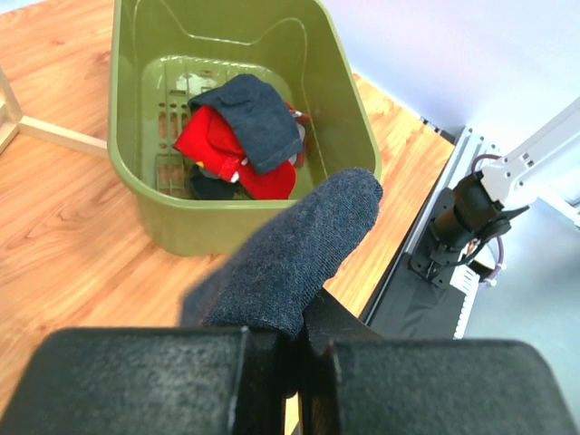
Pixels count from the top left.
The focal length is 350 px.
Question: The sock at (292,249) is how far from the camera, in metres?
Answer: Close to 0.090 metres.

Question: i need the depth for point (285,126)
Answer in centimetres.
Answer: Looks like 45.3 centimetres.

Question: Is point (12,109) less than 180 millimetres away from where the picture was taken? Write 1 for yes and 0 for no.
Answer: 0

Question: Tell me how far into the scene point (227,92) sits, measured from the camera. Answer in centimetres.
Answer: Around 43.8 centimetres.

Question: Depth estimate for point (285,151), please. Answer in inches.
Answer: Close to 18.1 inches.

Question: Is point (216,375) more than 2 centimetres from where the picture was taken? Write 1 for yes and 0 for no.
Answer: 1

